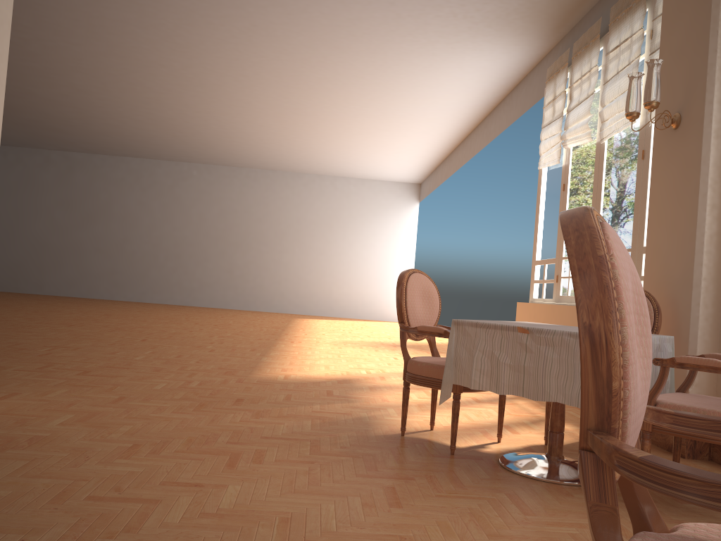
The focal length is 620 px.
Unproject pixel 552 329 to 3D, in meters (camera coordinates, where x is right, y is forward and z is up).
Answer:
(0.82, 2.65, -0.22)

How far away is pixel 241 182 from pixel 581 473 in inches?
685

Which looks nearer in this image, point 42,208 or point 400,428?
point 400,428

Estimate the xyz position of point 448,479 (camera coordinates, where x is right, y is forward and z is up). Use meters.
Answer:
(0.38, 2.68, -0.86)

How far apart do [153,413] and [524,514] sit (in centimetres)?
213

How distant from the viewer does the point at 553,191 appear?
23.5 ft

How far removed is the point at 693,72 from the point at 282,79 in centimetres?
722

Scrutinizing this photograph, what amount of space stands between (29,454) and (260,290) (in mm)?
15090

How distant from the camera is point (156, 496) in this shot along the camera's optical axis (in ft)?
7.17

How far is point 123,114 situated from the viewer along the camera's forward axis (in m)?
12.8

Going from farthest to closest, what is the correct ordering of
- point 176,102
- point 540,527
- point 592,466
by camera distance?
1. point 176,102
2. point 540,527
3. point 592,466

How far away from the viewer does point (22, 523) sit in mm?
1869

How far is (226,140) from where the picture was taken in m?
14.4

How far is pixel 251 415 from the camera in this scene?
3.66 metres

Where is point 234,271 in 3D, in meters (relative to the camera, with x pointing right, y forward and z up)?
(-3.55, 17.53, 0.18)

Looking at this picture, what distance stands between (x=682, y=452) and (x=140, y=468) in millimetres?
2829

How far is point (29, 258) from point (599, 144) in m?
16.0

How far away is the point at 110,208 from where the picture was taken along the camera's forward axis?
683 inches

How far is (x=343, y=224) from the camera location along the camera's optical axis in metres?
17.8

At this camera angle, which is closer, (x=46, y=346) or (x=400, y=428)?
(x=400, y=428)

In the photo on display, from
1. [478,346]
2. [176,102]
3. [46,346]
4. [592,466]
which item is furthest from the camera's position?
[176,102]

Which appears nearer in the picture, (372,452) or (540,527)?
(540,527)

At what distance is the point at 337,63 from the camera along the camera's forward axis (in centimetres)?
894
